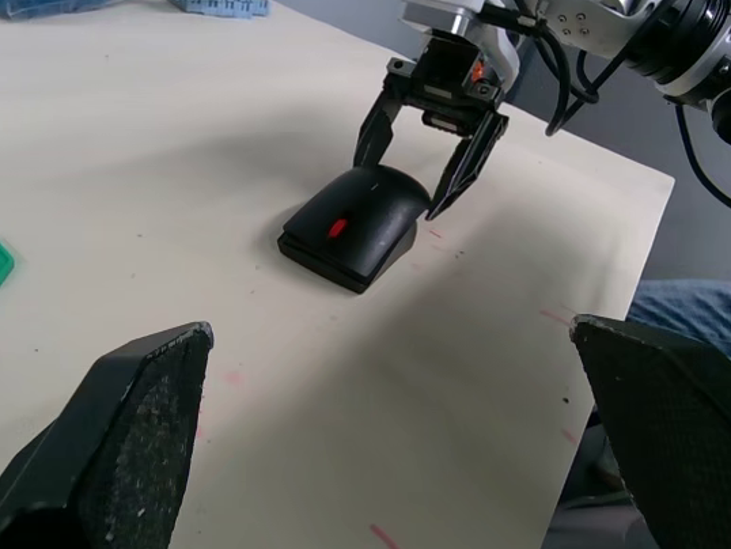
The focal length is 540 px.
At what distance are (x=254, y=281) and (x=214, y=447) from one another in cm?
10.1

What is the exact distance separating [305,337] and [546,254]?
0.23 m

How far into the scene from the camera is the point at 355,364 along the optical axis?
0.24 m

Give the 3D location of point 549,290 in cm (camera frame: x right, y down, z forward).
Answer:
(12.1, 1.0, 35.3)

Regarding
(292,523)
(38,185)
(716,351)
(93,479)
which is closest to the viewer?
(93,479)

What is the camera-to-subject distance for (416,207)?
0.32 metres

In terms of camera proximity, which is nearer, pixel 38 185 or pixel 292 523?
pixel 292 523

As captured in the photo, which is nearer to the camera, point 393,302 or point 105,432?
point 105,432

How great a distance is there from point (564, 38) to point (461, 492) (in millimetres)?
299

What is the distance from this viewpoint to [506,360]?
27.2cm

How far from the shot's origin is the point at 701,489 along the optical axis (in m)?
0.07

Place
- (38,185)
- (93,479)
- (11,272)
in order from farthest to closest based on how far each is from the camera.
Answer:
(38,185) > (11,272) > (93,479)

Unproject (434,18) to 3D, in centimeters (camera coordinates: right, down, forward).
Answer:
(3.7, -13.9, 29.0)

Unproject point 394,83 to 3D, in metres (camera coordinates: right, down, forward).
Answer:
(0.020, -0.128, 0.358)

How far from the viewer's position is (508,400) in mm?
247

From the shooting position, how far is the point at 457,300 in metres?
0.31

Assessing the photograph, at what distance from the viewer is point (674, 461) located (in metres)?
0.07

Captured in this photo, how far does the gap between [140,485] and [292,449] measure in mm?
127

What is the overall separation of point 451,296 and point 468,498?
0.442 feet

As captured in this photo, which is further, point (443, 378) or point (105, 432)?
point (443, 378)

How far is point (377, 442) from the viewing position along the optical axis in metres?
0.20

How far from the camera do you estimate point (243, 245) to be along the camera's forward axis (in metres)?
0.29

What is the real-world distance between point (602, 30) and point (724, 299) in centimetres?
86.6
